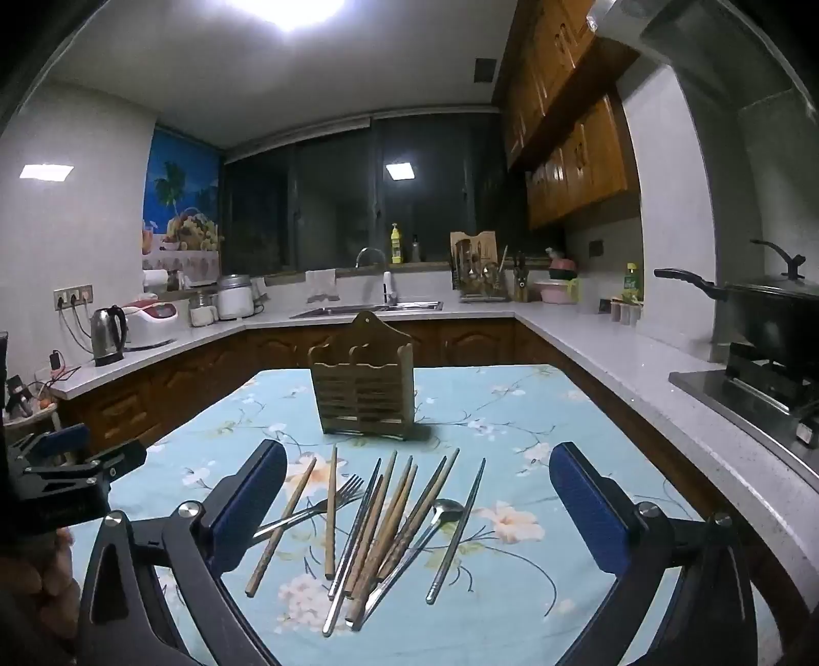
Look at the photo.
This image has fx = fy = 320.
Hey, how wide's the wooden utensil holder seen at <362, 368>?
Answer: 15.6cm
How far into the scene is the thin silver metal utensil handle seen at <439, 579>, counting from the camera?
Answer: 21.3cm
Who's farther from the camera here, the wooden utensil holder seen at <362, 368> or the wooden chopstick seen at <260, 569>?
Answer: the wooden utensil holder
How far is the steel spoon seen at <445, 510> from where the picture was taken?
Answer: 30.2cm
